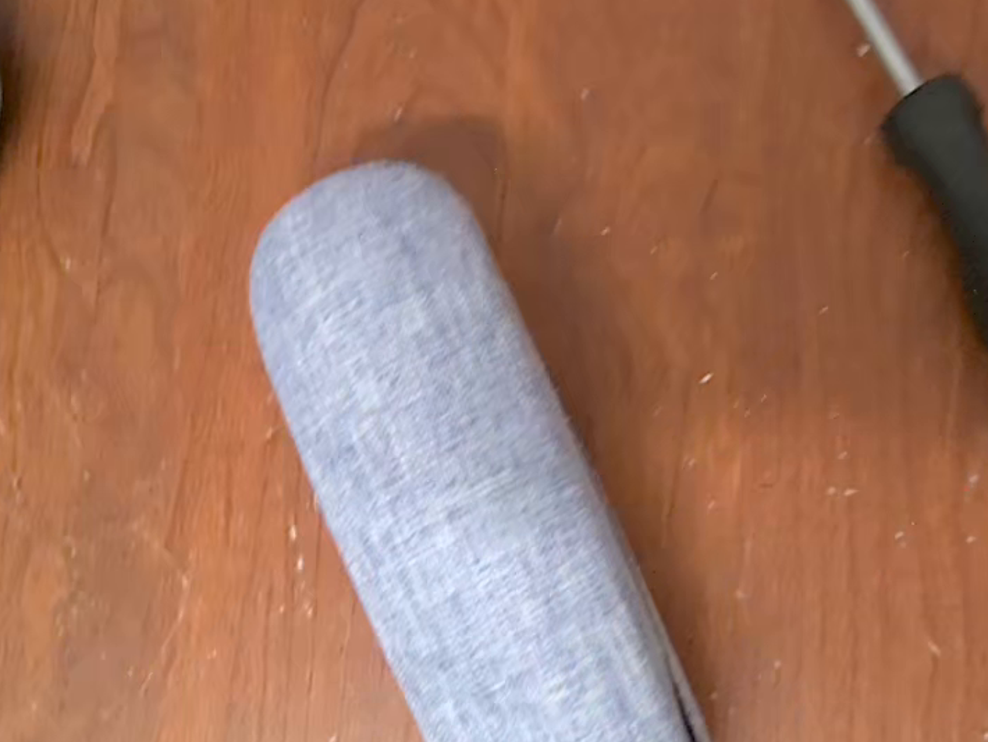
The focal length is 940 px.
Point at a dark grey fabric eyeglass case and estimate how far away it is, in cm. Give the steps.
Position in the image: (498, 585)
Endpoints: (366, 610), (606, 503)
Apparent size = sqrt((606 - 366)^2 + (610 - 503)^2) = 263 px
Actual size ≈ 5.6 cm
Distance = focal length * actual size / apparent size = 940 * 5.6 / 263 = 20.0 cm
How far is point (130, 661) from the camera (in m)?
0.244
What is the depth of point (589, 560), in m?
0.190
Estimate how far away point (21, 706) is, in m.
0.249
